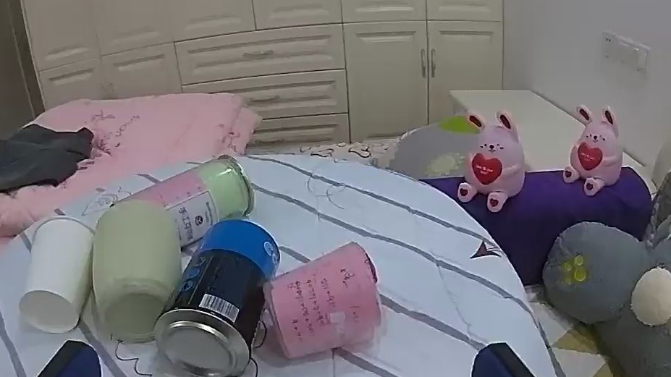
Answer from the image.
<question>If the camera pans steadily, which direction, right or left, keeps the white paper cup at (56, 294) in view the longest?</question>
<answer>Left.</answer>
<question>If you cut the photo in half but wanted to keep the white paper cup, which half would you keep, left or right?</question>
<answer>Left.</answer>
